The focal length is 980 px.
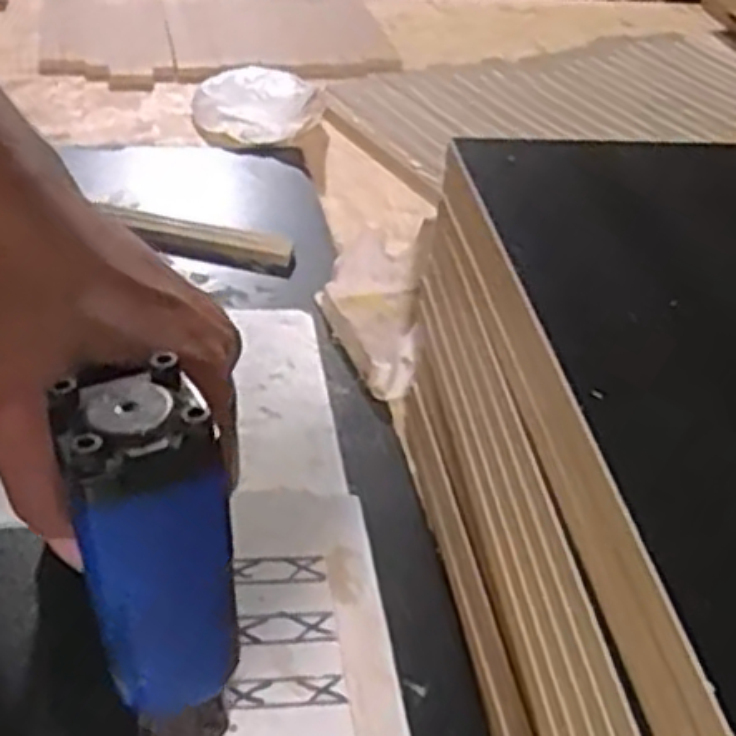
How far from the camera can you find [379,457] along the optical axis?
557 millimetres

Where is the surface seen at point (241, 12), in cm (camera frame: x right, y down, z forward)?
(-13.4, -37.5, 104.5)

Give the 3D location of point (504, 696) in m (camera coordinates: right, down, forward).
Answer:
(0.057, 0.138, 0.412)

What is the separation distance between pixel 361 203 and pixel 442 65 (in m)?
0.260

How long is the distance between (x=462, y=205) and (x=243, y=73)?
0.476 meters

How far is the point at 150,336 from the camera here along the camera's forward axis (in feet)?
0.921

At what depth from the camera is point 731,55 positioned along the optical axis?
3.704ft

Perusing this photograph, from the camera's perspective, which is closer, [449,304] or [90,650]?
[90,650]

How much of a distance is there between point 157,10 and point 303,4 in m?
0.161

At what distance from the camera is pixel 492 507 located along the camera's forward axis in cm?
41.2

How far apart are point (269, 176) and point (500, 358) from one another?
17.45 inches

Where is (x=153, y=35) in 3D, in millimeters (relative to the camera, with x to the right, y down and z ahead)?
(-221, -343, 1016)

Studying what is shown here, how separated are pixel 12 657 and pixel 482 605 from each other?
7.78 inches

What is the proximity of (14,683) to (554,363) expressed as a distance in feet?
0.778

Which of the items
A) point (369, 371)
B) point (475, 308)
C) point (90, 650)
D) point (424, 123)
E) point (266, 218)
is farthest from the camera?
point (424, 123)

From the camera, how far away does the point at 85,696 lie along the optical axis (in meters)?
0.367

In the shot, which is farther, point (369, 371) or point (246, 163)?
point (246, 163)

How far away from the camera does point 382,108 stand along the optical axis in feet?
2.949

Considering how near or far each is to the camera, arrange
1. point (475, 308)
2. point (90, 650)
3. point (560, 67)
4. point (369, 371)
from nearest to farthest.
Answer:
point (90, 650)
point (475, 308)
point (369, 371)
point (560, 67)

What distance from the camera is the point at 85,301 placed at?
27.8 cm

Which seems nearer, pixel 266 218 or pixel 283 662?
pixel 283 662

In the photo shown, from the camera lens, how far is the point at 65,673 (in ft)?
1.220

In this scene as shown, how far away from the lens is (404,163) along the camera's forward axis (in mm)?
825
